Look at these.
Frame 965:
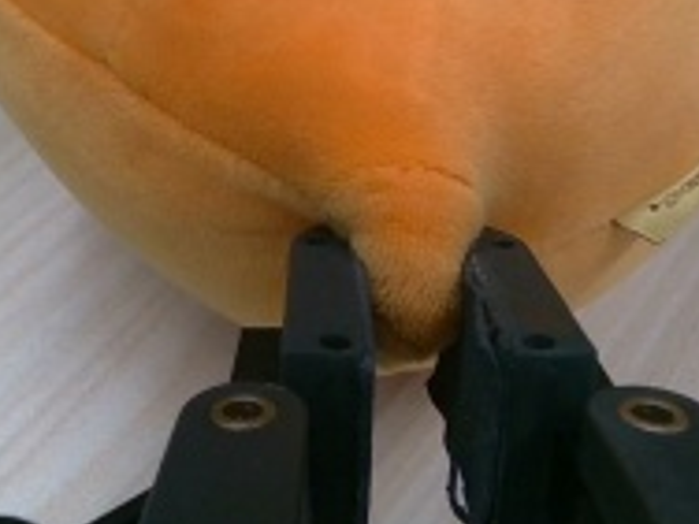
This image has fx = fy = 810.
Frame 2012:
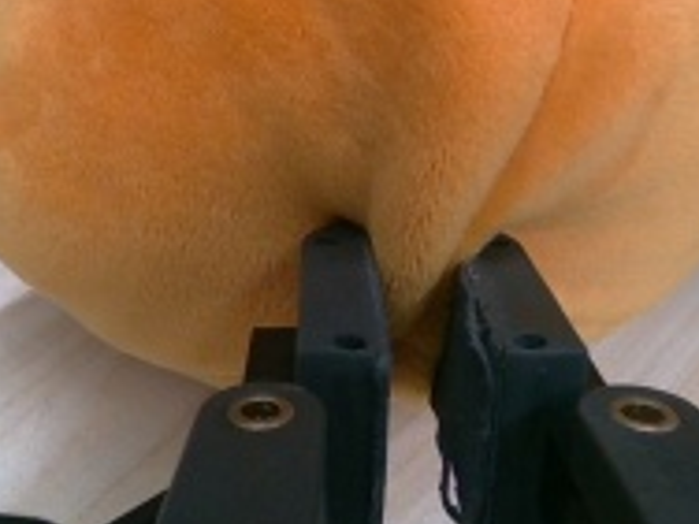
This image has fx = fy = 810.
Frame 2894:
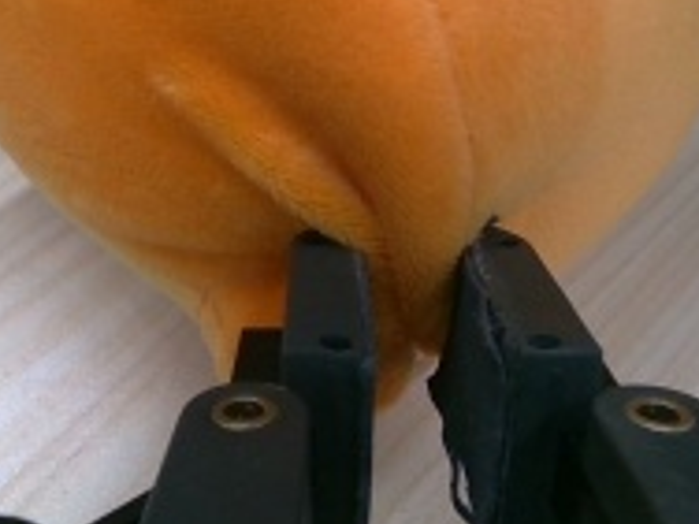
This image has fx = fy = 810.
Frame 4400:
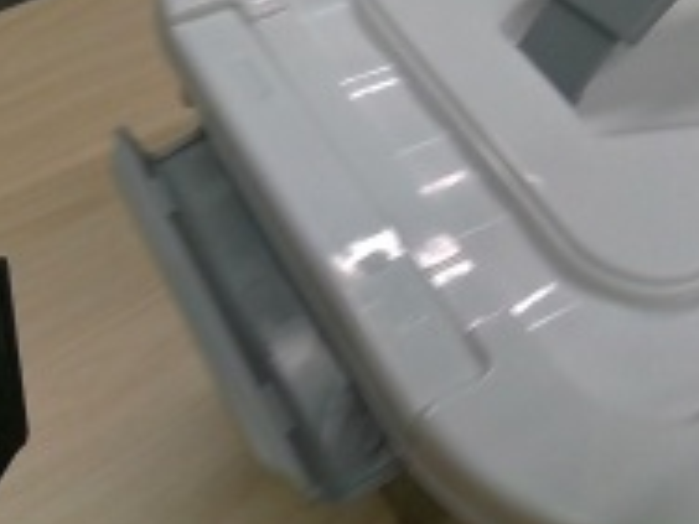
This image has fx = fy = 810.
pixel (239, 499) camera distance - 24 cm
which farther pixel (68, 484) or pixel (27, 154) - Pixel (27, 154)
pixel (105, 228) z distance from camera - 29 cm
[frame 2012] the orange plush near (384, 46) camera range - 10 cm
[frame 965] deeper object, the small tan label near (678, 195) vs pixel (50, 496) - Pixel (50, 496)
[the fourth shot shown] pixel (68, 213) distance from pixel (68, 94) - 6 cm
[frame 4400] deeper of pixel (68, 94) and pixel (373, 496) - Pixel (68, 94)
